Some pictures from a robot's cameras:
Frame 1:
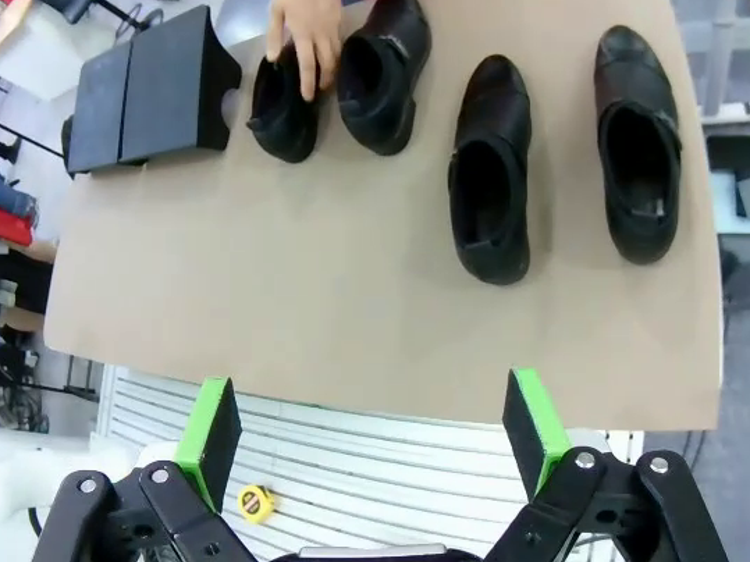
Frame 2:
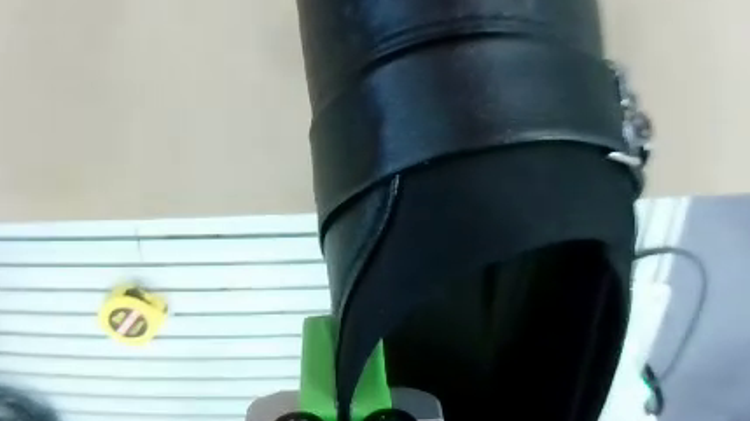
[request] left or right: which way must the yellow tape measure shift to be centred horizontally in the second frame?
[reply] right
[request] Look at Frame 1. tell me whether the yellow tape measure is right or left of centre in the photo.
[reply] left
